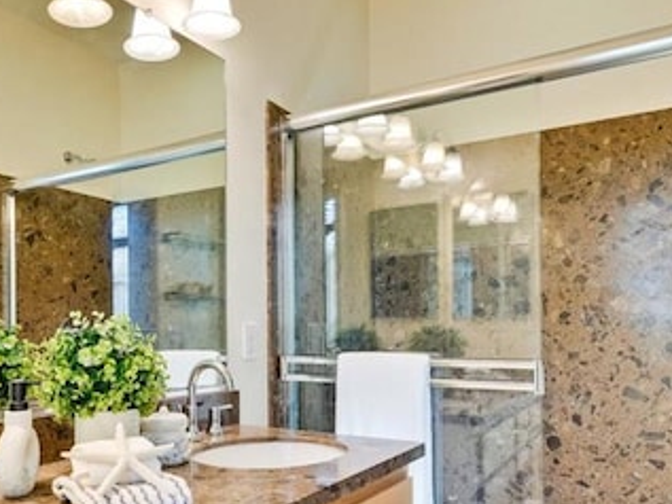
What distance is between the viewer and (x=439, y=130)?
238 centimetres

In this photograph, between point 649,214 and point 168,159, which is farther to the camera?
point 649,214

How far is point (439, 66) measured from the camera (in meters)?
2.85

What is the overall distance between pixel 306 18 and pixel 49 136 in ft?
4.35

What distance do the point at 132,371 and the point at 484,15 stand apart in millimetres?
2167

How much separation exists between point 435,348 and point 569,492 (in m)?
0.76

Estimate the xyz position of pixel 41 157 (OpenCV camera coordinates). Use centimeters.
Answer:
(-64, -20, 136)

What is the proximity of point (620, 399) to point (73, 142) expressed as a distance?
1.99m

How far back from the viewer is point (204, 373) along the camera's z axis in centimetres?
184

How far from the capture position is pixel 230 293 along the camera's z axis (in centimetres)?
195

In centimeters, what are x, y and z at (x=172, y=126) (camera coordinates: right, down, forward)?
(-45, -34, 178)

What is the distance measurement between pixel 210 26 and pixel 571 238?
4.90 ft

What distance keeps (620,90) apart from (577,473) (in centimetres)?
136

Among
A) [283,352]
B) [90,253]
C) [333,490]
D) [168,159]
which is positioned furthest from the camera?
[283,352]

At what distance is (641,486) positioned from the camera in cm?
234

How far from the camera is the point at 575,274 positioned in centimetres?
250

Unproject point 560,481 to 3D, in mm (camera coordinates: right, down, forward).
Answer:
(801, 844, 2442)

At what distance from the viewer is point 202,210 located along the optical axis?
187 cm

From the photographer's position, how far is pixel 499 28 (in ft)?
9.05

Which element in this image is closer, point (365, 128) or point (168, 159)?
point (168, 159)

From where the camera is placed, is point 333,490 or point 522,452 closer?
point 333,490

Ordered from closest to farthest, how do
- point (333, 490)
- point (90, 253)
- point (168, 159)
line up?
point (333, 490) → point (90, 253) → point (168, 159)

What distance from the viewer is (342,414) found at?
2.16 m
